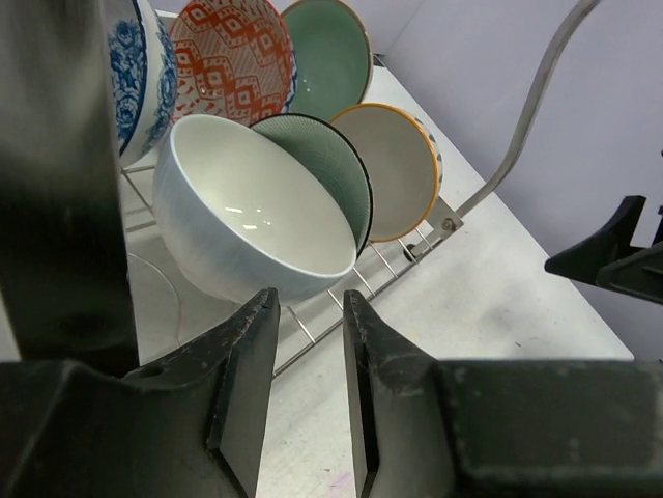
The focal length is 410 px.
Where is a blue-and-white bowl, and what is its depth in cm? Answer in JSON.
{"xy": [143, 75], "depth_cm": 19.3}
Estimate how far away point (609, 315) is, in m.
0.685
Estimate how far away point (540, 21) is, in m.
0.650
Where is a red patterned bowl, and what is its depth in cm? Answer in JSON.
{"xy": [233, 54], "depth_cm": 32.8}
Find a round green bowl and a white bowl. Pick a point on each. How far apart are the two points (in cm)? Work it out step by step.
Round green bowl: pixel (309, 139), depth ≈ 25.0 cm
White bowl: pixel (250, 223), depth ≈ 25.4 cm
Gap across the image ≈ 6.3 cm
Depth gap = 25.4 − 25.0 = 0.4 cm
Total distance = √(gap across the image² + depth gap²) = √(6.3² + 0.4²) = 6.3 cm
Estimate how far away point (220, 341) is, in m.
0.093
